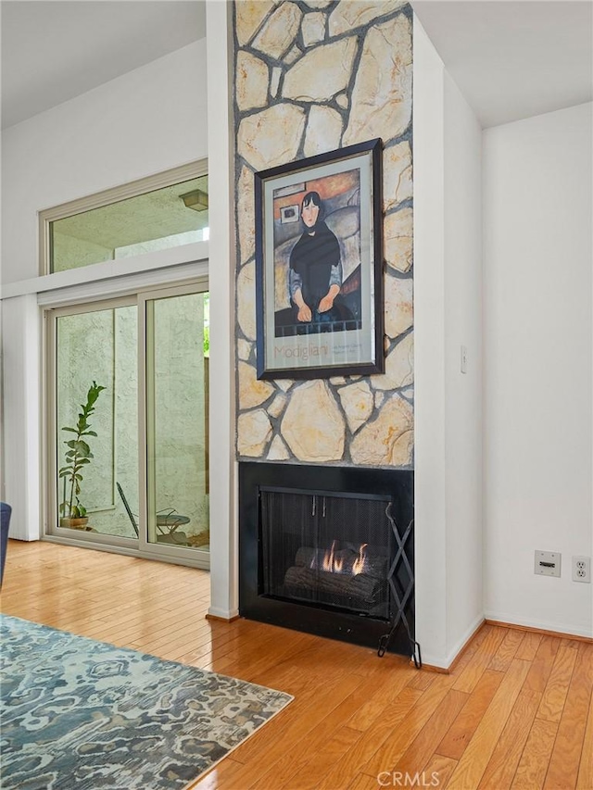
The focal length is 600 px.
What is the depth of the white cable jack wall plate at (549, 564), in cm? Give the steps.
Endpoints: (534, 564), (561, 564)
Physical span: about 12.2 cm
Apparent span = 561 - 534 = 27 px
Depth = focal length * physical span / apparent span = 600 * 12.2 / 27 = 271.1 cm
